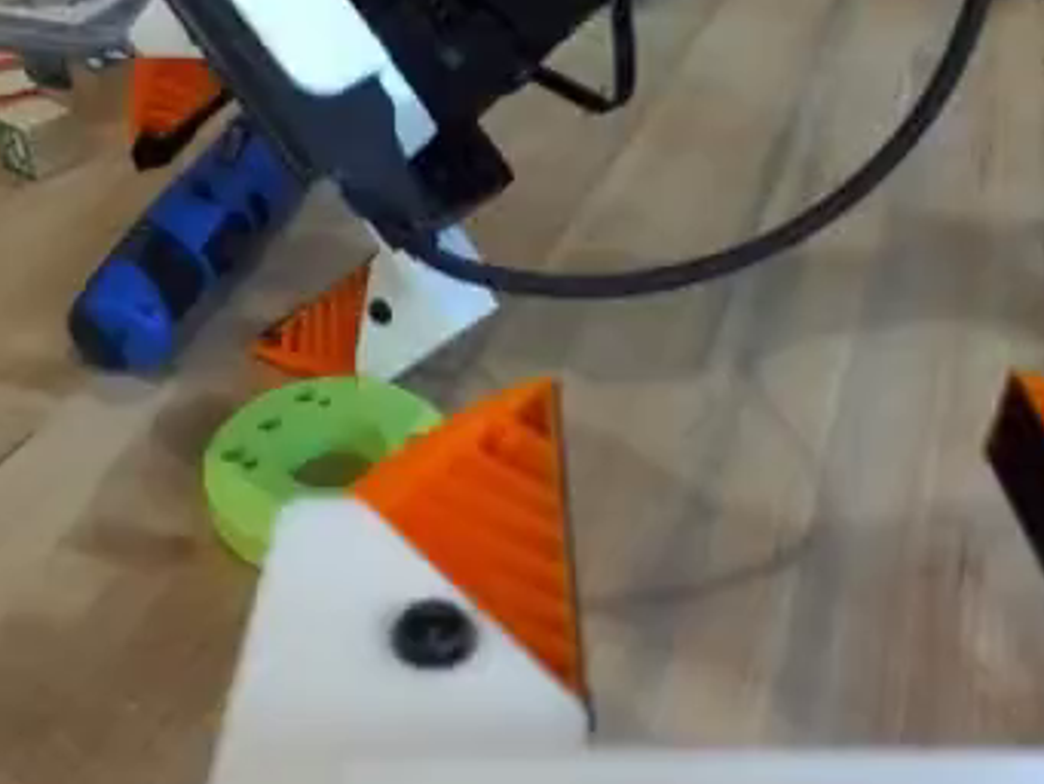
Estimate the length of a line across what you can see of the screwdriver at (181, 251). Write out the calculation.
Physical span ≈ 4.4 cm
Edges: (141, 218), (224, 287)
Apparent span = √((224 − 141)² + (287 − 218)²) = 108 px
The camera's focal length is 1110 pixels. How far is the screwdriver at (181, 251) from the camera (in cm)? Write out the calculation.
Distance = focal length × physical span ÷ apparent span = 1110 × 4.4 ÷ 108 = 45.2 cm
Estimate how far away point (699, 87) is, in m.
0.704
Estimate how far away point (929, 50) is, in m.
0.769
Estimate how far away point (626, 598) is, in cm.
36.8
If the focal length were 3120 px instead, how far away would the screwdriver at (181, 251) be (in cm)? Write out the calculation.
Distance = focal length × physical span ÷ apparent span = 3120 × 4.4 ÷ 108 = 127.1 cm
